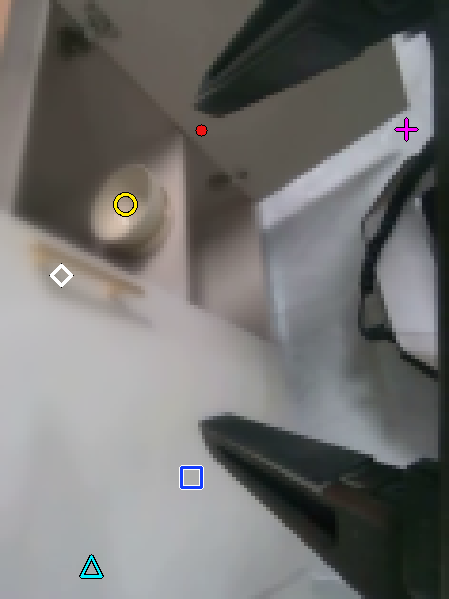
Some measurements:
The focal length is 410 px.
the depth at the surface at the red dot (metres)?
Around 0.82 meters
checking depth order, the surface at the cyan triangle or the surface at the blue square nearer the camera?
The surface at the cyan triangle
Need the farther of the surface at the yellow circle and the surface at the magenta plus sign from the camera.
The surface at the magenta plus sign
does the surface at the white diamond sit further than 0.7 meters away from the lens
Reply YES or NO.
NO
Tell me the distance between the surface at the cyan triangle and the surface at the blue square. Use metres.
Around 0.17 meters
